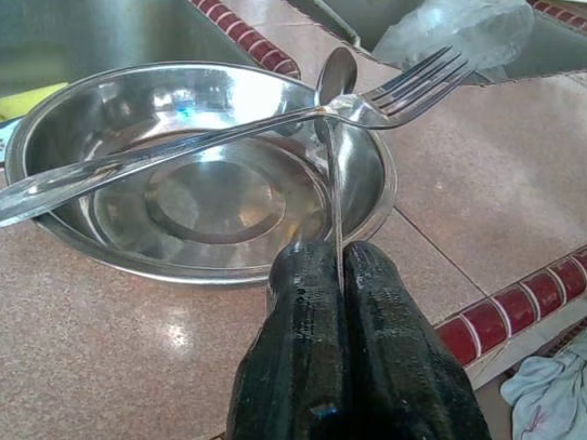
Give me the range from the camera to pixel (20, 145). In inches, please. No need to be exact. 6 inches
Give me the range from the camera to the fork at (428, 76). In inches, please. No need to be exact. 7 inches
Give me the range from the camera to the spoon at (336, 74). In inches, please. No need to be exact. 7 inches
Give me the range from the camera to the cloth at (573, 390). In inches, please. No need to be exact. 37 inches
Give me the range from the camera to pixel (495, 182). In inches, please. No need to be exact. 10 inches
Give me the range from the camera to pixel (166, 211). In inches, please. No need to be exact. 8 inches
